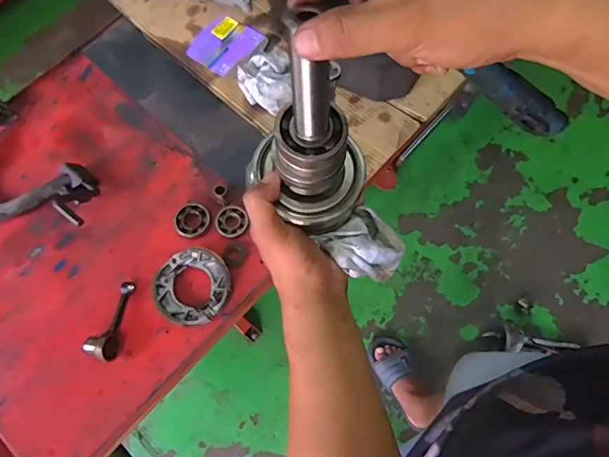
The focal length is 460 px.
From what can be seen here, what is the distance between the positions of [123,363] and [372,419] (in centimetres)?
47.6

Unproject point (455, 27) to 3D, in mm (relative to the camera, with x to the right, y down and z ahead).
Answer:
(75, -99, 223)

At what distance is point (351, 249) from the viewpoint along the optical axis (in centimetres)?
40.9

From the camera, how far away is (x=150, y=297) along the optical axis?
73.6 centimetres

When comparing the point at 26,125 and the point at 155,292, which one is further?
the point at 26,125

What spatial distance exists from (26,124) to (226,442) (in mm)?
959

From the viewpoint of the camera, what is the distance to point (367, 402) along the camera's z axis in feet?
1.214

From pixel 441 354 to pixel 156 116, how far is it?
39.46 inches

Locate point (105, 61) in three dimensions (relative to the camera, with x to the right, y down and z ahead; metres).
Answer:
(-0.380, -0.320, 0.872)

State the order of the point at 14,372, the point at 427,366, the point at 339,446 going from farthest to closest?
the point at 427,366 → the point at 14,372 → the point at 339,446

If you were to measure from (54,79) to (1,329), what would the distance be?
46.5cm

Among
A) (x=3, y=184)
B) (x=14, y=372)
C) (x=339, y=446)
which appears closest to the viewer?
(x=339, y=446)

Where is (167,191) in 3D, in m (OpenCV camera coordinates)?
(-0.239, -0.065, 0.796)

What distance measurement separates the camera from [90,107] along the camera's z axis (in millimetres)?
848

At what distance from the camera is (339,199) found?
400 mm

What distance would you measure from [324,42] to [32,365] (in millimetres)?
702

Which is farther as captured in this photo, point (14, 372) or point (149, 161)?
point (149, 161)

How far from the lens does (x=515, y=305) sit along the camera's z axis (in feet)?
4.469

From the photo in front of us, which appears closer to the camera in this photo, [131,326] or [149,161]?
[131,326]

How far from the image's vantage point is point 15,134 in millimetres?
825

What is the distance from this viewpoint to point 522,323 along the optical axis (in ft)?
4.390

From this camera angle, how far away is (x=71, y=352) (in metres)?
0.704

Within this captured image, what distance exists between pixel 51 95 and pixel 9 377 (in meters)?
0.499
